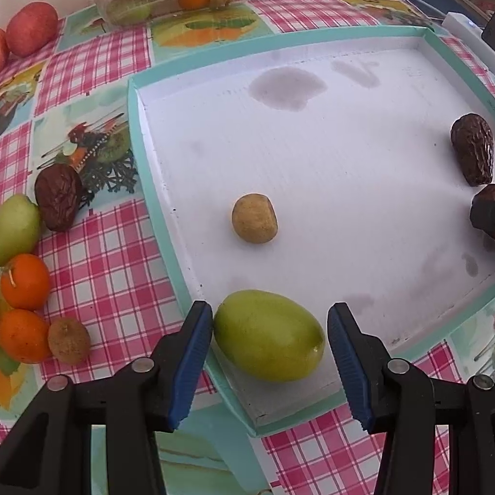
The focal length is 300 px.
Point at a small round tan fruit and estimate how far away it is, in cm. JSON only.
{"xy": [255, 217], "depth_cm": 14.8}
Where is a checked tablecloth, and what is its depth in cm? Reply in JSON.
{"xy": [106, 237], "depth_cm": 16.6}
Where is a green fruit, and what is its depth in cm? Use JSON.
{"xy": [270, 334], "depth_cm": 10.4}
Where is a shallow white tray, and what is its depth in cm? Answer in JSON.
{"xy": [358, 48], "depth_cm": 23.1}
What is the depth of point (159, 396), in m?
0.068
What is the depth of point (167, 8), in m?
0.250
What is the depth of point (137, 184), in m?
0.180
